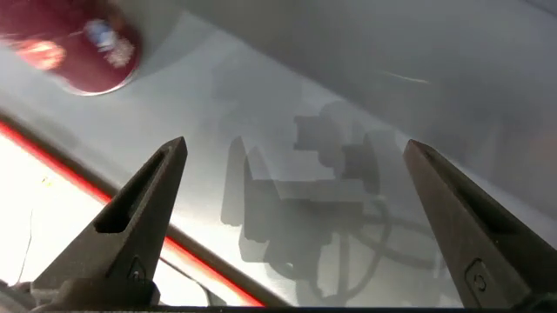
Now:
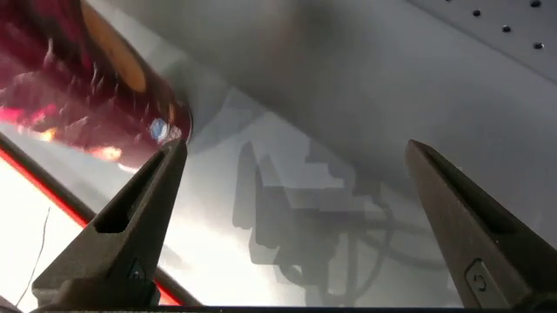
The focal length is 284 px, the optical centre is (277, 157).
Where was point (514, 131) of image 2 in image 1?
[469, 49]
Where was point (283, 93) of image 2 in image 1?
[237, 27]
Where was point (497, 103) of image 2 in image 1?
[452, 23]
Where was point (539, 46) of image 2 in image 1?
out of view
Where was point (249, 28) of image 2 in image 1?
out of view
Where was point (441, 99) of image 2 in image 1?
[397, 23]
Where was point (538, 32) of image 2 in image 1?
out of view
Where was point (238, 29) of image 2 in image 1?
out of view
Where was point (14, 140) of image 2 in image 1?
out of view
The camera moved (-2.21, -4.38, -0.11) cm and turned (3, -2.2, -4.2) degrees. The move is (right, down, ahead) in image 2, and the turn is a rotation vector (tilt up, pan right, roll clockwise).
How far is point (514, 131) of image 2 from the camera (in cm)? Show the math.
In image 1: (469, 49)
Lens distortion: small
Without the rotation = (469, 49) rotated by (-3, 2.2, 4.2) degrees = (489, 78)
Disparity in y = 78 - 131 = -53 px
Pixels from centre = 78 - 157 = -79 px
Depth = (focal length * move down - pixels from centre * move ahead) / disparity = (284 * (-4.38) - (-79) * (-0.11)) / (-53) = (-1243.92 - 8.69) / (-53) = -1252.61 / (-53) = 23.6 cm
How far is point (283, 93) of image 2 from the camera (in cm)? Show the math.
In image 1: (237, 27)
Lens distortion: small
Without the rotation = (237, 27) rotated by (-3, 2.2, 4.2) degrees = (258, 43)
Disparity in y = 43 - 93 = -50 px
Pixels from centre = 43 - 157 = -114 px
Depth = (focal length * move down - pixels from centre * move ahead) / disparity = (284 * (-4.38) - (-114) * (-0.11)) / (-50) = (-1243.92 - 12.54) / (-50) = -1256.46 / (-50) = 25.1 cm
